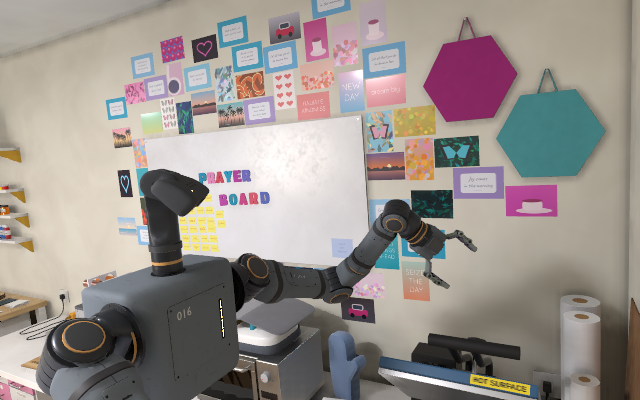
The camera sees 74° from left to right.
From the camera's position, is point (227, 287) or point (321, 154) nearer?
point (227, 287)

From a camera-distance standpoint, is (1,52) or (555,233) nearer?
(555,233)

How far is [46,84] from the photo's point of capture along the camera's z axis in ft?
8.41

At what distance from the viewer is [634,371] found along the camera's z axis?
111.8 centimetres

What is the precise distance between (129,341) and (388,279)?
3.643 feet

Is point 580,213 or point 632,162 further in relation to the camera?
point 580,213

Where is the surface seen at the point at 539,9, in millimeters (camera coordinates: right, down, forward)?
(664, -577, 1292)

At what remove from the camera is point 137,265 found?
94.54 inches

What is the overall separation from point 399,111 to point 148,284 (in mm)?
1076

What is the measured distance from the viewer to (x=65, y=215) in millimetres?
2672

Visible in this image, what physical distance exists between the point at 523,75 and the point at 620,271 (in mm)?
666

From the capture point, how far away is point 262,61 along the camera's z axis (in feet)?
5.90

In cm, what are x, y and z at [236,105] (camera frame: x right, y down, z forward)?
(-37.1, -42.0, 189.8)

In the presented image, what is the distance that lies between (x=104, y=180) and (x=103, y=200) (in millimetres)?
120

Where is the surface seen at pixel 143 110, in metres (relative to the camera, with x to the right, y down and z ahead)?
(-0.907, -0.460, 2.192)

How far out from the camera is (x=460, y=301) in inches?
60.68

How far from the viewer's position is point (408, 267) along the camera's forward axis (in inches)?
63.70

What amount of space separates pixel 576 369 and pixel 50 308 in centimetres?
310.7

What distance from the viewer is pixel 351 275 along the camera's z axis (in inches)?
46.12

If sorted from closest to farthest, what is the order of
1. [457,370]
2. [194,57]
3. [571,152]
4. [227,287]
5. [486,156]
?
1. [227,287]
2. [457,370]
3. [571,152]
4. [486,156]
5. [194,57]

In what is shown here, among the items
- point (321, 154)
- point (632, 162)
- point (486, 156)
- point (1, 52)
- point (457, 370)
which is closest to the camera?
point (457, 370)

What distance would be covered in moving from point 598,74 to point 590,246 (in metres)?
0.52

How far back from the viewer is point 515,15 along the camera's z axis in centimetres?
132.4
